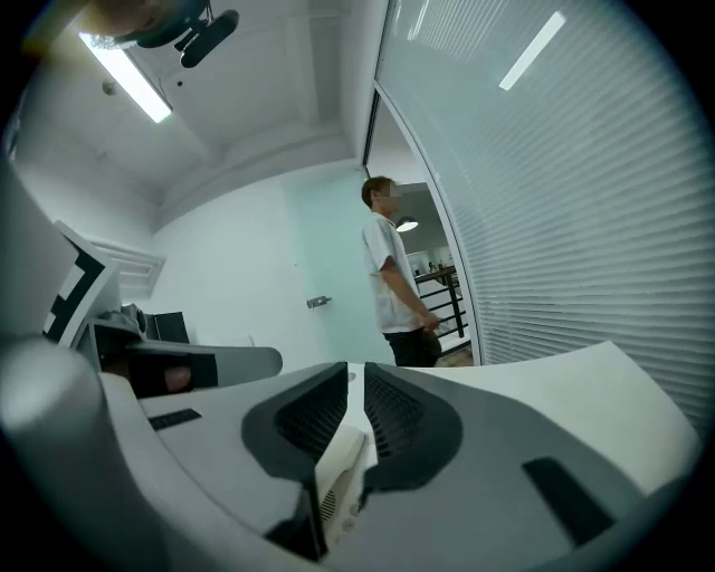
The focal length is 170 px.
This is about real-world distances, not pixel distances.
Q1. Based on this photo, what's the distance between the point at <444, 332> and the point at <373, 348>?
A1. Estimated: 101.0 centimeters.

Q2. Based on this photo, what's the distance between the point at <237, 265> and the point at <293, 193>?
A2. Estimated: 93.2 centimeters.

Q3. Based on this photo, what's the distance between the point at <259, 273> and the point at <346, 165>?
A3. Estimated: 145.4 centimeters.

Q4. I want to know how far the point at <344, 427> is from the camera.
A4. 18.6 centimeters, roughly.

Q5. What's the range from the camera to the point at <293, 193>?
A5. Looks like 158.4 centimeters.

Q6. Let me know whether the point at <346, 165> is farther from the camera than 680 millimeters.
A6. Yes

